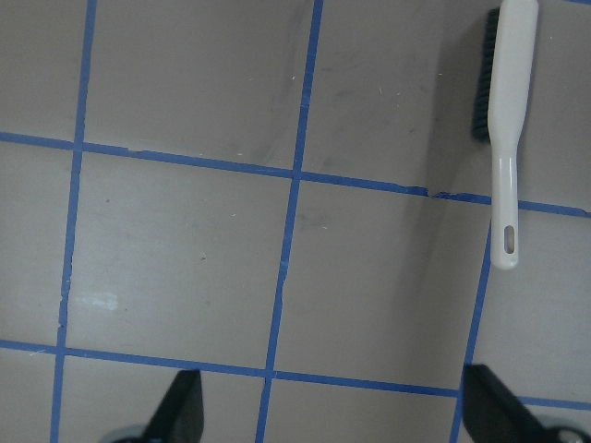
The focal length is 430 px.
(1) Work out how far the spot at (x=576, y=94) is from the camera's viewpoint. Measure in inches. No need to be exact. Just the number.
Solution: 19
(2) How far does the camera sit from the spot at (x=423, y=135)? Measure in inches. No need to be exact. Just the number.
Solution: 19
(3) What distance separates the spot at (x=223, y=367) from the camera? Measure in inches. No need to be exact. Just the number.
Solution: 20
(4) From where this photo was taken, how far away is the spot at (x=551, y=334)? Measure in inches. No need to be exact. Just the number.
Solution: 21
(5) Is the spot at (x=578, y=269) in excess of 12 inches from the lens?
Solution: yes
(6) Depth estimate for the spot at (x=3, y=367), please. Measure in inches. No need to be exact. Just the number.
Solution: 20
